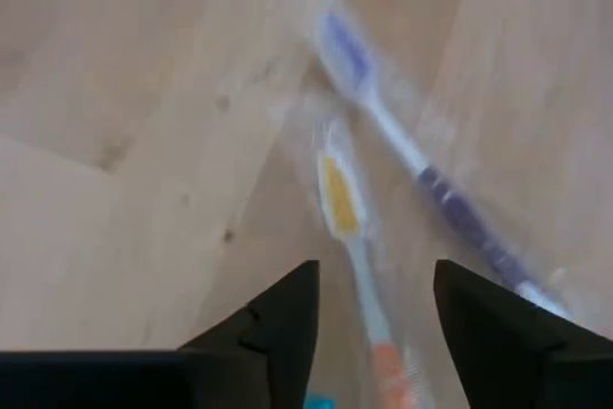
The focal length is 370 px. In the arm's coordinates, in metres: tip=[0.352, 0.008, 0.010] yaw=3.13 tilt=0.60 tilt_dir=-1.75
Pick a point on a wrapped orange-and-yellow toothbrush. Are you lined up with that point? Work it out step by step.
Wrapped orange-and-yellow toothbrush: at (344, 210)
Going straight down, the gripper lands at: (366, 275)
Error right in the picture ≈ -0.007 m
Error up in the picture ≈ 0.022 m
Picture right, in the arm's axes = (cos(yaw), sin(yaw)) = (cos(3.13), sin(3.13)) = (-1.000, 0.012)
Picture up, in the arm's axes = (-sin(yaw), cos(yaw)) = (-0.012, -1.000)
Move = error right * picture right + error up * picture up = -0.007 * (-1.000, 0.012) + 0.022 * (-0.012, -1.000) = (0.007, -0.022) m
Target = tip + move = (0.352, 0.008) + (0.007, -0.022) = (0.359, -0.014) m
Length of the move = sqrt(0.007^2 + (-0.022)^2) = 0.023 m
Lined up (within 0.02 m)? 0.023 >= 0.02, so no
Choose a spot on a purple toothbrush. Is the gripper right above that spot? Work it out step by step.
Purple toothbrush: at (452, 205)
Going straight down, the gripper lands at: (366, 275)
Error right in the picture ≈ 0.029 m
Error up in the picture ≈ 0.023 m
Picture right, in the arm's axes = (cos(yaw), sin(yaw)) = (cos(3.13), sin(3.13)) = (-1.000, 0.012)
Picture up, in the arm's axes = (-sin(yaw), cos(yaw)) = (-0.012, -1.000)
Move = error right * picture right + error up * picture up = 0.029 * (-1.000, 0.012) + 0.023 * (-0.012, -1.000) = (-0.029, -0.023) m
Target = tip + move = (0.352, 0.008) + (-0.029, -0.023) = (0.323, -0.015) m
Length of the move = sqrt((-0.029)^2 + (-0.023)^2) = 0.037 m
Lined up (within 0.02 m)? 0.037 >= 0.02, so no
